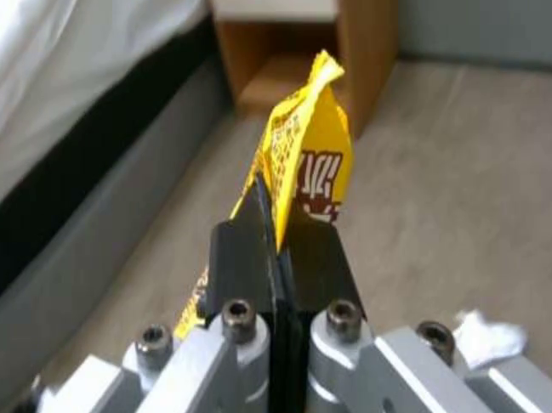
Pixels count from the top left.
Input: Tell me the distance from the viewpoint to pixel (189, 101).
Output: 117.8 cm
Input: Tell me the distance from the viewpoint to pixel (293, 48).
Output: 133.9 cm
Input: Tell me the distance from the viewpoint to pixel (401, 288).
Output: 83.2 cm
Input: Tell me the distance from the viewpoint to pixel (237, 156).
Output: 120.8 cm
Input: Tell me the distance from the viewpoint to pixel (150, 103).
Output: 105.9 cm
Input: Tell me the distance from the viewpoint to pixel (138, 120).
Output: 103.5 cm
